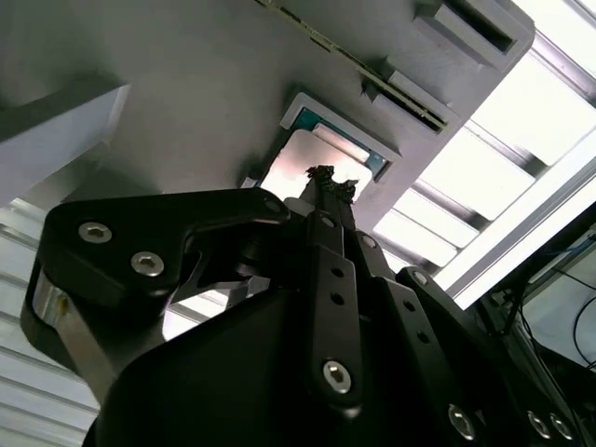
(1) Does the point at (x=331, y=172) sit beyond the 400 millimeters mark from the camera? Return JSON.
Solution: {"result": false}
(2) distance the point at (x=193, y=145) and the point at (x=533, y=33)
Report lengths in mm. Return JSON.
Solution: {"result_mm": 157}
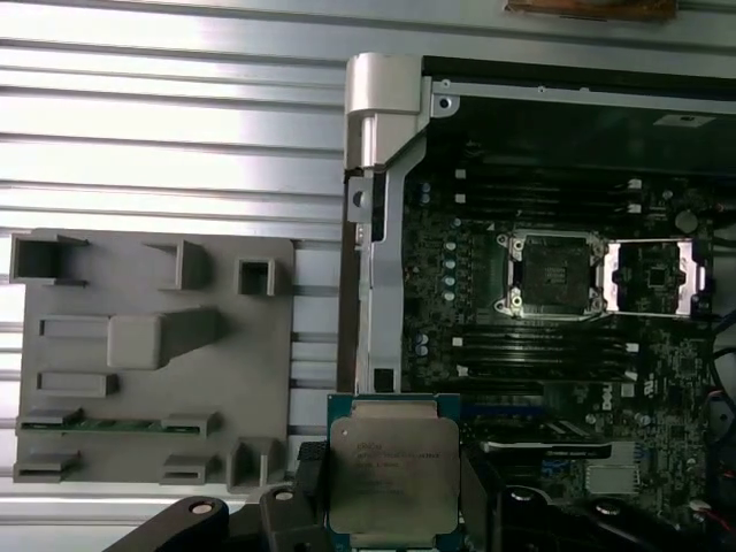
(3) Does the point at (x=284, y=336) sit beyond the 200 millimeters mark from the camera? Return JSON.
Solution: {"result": true}
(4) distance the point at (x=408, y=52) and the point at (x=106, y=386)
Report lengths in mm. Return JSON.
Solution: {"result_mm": 382}
